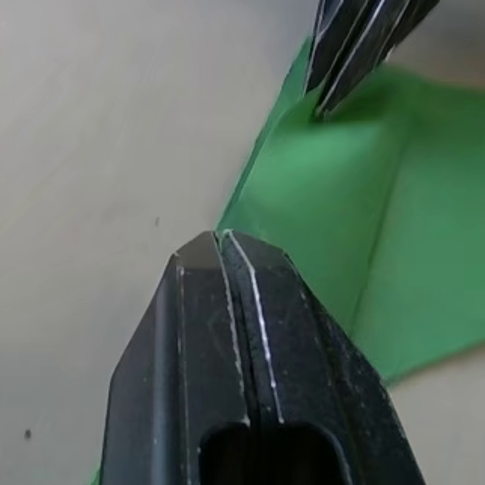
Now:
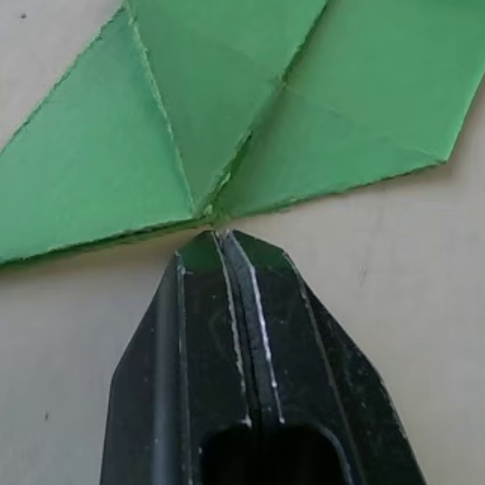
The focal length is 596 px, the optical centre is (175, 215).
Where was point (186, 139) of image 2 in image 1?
hidden
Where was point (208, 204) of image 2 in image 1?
hidden
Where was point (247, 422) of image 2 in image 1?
on the gripper
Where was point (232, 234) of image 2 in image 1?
on the gripper
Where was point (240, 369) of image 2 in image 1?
on the gripper
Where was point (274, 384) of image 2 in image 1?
on the gripper
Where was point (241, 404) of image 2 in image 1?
on the gripper
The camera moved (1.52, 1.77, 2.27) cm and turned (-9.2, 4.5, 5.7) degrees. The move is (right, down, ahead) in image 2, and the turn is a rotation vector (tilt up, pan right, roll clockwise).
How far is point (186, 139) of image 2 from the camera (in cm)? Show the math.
Same point in image 1: hidden, so can't triangulate
Estimated depth: about 10.7 cm
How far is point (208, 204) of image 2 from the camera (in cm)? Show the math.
Same point in image 1: hidden, so can't triangulate
Estimated depth: about 10.2 cm
